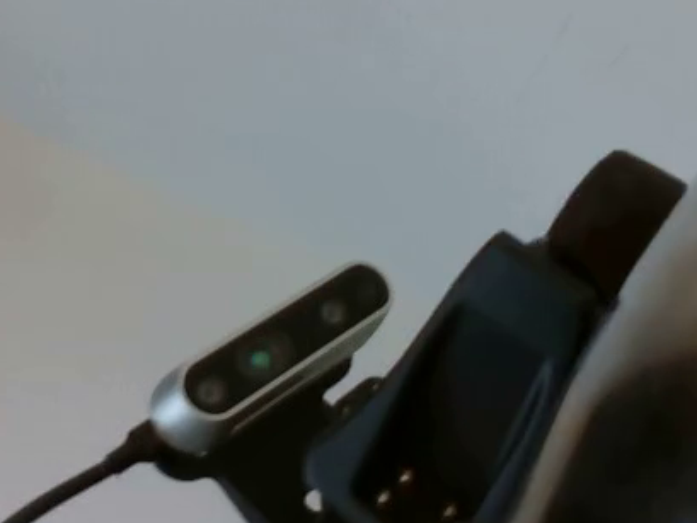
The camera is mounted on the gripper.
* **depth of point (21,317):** 105.1 cm.
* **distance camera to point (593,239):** 20.2 cm.
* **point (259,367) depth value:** 28.5 cm.
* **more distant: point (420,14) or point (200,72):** Point (200,72).
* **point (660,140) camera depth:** 81.6 cm.
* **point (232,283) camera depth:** 107.7 cm.
